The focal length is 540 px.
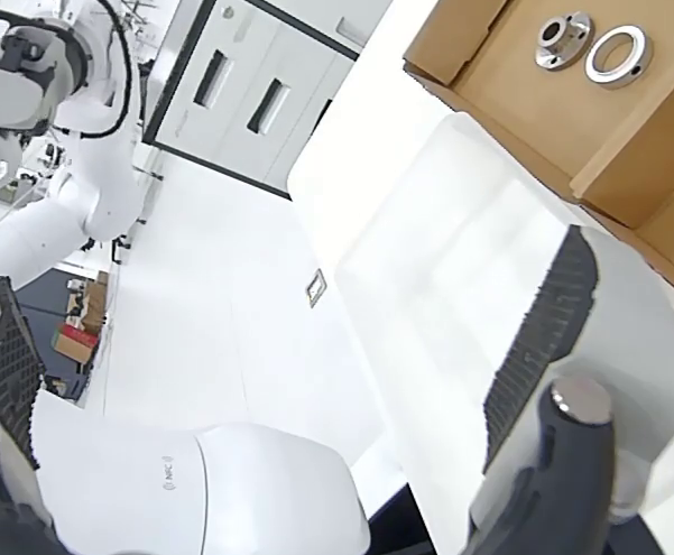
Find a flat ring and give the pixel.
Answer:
(615, 57)

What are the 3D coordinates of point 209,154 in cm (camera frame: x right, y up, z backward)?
(-28.8, 25.7, -111.5)

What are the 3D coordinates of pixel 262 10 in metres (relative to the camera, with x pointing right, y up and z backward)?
(-0.152, 0.500, -0.979)

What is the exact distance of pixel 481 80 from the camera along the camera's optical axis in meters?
0.59

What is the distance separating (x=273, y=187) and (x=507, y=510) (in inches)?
46.56

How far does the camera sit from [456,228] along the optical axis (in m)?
0.56

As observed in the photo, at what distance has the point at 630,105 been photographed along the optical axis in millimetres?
429

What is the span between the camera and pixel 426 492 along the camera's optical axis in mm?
498

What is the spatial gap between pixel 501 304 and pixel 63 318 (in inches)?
202.48

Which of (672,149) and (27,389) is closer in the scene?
(27,389)

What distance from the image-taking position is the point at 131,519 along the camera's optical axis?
478mm

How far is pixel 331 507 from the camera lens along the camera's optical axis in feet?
1.93

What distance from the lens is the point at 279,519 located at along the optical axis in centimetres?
54.1

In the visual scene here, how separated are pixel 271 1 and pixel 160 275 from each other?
140.32 inches

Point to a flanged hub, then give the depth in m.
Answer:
(564,40), 0.489 m

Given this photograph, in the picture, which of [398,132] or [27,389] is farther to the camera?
[398,132]

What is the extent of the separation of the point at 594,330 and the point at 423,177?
22.38 inches

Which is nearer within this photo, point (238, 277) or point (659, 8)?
point (659, 8)

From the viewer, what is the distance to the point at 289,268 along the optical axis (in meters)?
2.50
